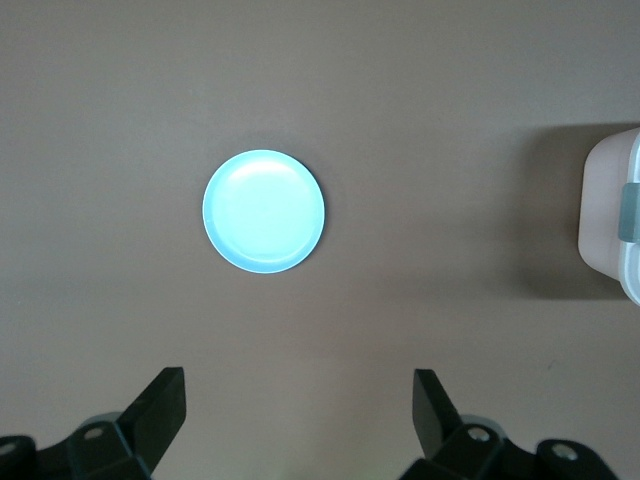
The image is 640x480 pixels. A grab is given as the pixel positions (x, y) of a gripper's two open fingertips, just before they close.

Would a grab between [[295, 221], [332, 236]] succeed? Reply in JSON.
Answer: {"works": true}

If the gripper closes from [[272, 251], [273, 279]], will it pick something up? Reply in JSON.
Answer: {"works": true}

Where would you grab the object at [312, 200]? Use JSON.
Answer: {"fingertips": [[280, 251], [289, 273]]}

